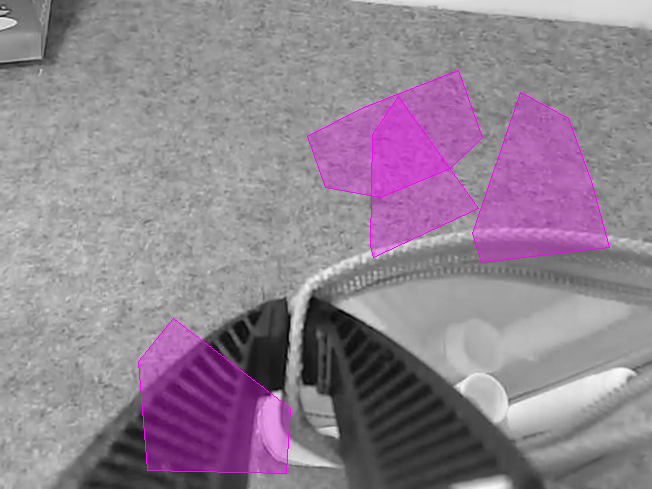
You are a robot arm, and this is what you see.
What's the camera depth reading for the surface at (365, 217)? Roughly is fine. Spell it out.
thirty-eight centimetres
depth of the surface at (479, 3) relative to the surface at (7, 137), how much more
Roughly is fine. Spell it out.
eleven centimetres
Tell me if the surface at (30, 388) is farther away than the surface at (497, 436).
yes
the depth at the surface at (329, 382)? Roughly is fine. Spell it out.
twelve centimetres
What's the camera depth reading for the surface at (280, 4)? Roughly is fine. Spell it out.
forty-six centimetres
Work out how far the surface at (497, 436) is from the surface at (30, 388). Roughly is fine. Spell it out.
twenty-nine centimetres
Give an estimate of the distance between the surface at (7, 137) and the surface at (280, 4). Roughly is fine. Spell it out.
twenty-two centimetres
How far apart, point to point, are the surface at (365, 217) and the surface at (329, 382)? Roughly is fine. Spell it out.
twenty-six centimetres
